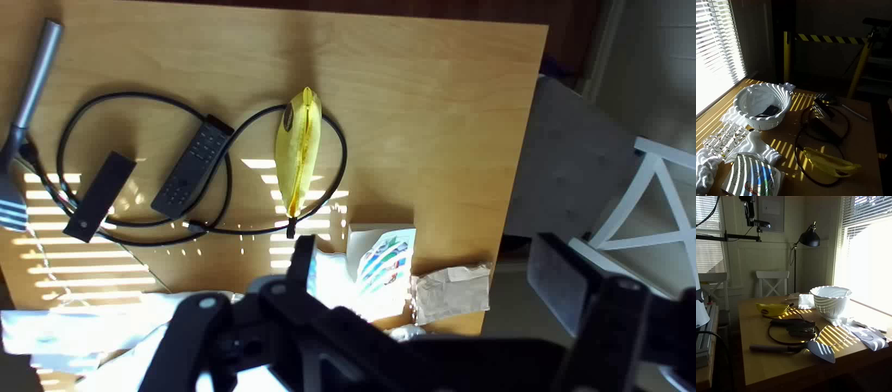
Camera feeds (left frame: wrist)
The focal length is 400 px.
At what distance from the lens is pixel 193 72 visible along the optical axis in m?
0.594

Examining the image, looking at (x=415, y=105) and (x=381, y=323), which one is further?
(x=381, y=323)

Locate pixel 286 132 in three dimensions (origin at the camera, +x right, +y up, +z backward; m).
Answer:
(-0.102, 0.104, -0.626)

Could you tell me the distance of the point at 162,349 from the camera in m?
0.090

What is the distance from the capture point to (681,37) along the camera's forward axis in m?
1.168

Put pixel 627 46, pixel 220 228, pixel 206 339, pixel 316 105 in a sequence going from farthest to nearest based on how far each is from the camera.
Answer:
pixel 627 46
pixel 220 228
pixel 316 105
pixel 206 339

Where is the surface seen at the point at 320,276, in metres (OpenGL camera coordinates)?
(-0.058, -0.146, -0.756)

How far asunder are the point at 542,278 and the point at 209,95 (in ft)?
1.883

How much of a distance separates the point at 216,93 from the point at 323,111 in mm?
166

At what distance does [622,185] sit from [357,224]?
2.952 feet

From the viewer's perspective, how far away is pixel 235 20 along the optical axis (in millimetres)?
575

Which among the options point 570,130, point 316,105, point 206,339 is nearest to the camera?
point 206,339

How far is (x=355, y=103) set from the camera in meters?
0.654

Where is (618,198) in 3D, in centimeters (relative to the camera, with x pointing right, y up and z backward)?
(79.7, 0.2, -118.9)

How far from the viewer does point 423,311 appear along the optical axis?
0.828 meters

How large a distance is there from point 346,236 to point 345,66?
0.306 meters

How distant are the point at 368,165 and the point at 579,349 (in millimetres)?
627

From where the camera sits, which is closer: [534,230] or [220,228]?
[220,228]

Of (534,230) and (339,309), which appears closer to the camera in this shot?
(339,309)

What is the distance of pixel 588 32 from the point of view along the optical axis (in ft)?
4.999

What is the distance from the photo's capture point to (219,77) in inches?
23.71

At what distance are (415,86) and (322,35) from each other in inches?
6.75

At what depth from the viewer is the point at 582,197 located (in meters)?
1.162
